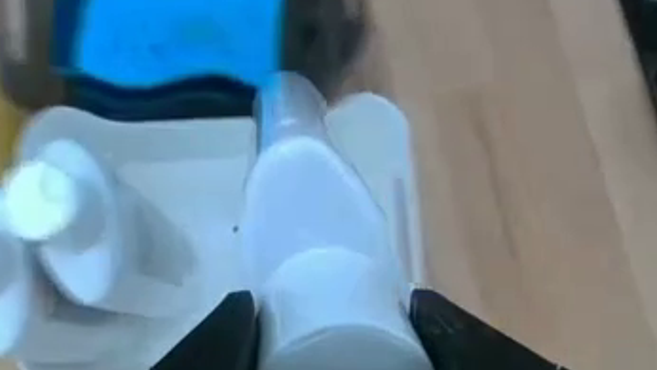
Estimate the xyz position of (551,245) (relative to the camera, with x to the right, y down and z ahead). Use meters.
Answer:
(0.133, 0.037, 0.381)

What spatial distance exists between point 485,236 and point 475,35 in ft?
0.440

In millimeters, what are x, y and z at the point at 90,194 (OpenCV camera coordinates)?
(-82, 3, 204)

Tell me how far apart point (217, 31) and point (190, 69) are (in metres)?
0.025

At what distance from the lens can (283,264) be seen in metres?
0.102

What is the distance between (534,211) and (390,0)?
0.166 metres

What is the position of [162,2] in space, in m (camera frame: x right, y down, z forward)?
(-0.090, -0.099, 0.329)

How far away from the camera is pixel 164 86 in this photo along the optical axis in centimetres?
32.0

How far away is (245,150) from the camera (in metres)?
0.367

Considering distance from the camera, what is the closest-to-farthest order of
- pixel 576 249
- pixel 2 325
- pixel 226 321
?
pixel 226 321 → pixel 2 325 → pixel 576 249

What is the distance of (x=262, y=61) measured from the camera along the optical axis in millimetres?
325

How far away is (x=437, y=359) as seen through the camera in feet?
0.289

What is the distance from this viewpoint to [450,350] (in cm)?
8.4

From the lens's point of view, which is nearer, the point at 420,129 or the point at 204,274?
the point at 204,274

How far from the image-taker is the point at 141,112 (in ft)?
1.079

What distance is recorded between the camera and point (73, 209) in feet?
0.612

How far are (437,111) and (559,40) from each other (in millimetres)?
95

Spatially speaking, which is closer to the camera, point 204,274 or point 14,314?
point 14,314

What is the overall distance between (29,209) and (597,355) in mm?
319

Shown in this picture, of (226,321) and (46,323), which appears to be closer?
(226,321)

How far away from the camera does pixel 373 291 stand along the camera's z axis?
92 mm

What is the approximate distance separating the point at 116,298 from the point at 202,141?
0.145 meters

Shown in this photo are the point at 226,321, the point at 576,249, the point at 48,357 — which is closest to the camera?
the point at 226,321
